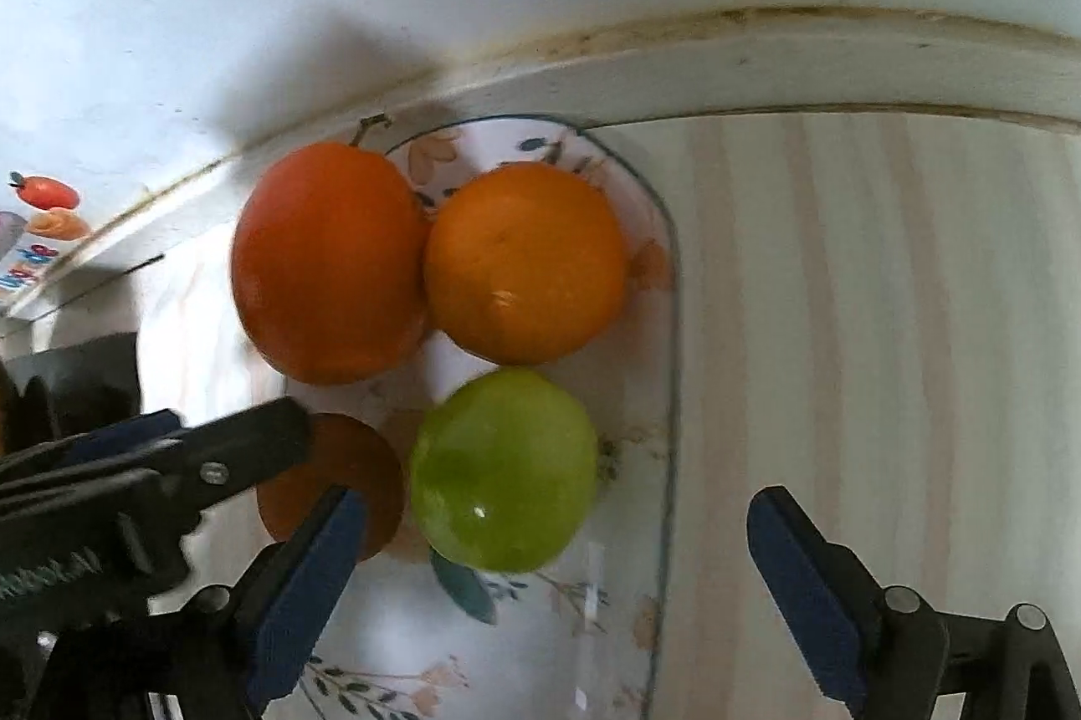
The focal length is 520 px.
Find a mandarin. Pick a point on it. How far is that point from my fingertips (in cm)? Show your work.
Where the fingertips would meet: pixel (558, 491), depth ≈ 12.9 cm
Mandarin: pixel (523, 262), depth ≈ 14.3 cm
Ahead = object depth − fingertip depth = 14.3 − 12.9 = 1.4 cm
Right of the fingertips ≈ -1.0 cm
Down from the fingertips ≈ -6.1 cm
Straight-line distance = √(ahead² + right² + down²) = √(1.4² + (-1.0)² + (-6.1)²) = 6.3 cm
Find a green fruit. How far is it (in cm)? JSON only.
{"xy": [504, 458], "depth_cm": 13.4}
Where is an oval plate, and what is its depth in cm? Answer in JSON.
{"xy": [485, 692], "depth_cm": 16.9}
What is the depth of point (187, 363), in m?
0.266
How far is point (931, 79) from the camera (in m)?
0.142
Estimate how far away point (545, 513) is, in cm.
13.6
